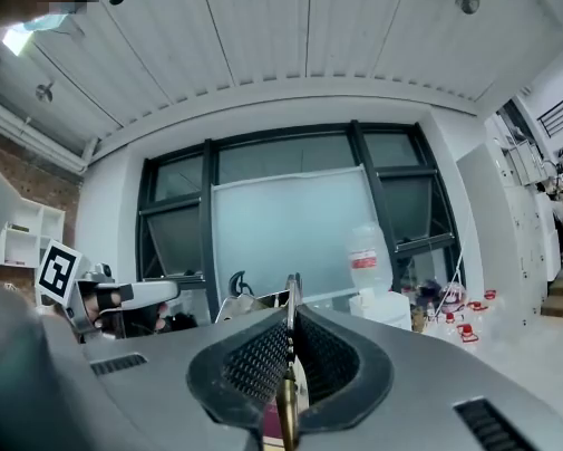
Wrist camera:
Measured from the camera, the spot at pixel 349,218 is 153.7 centimeters away.
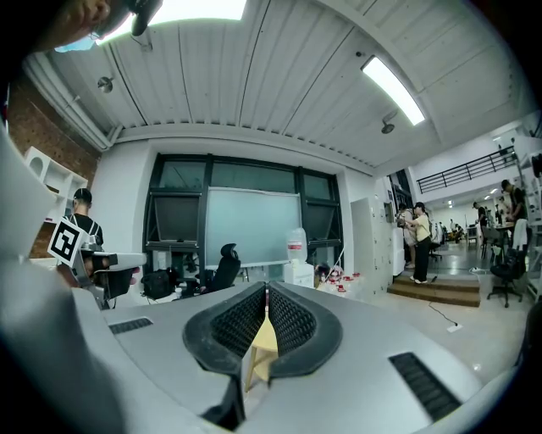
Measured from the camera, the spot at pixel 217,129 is 162.1 centimeters away.
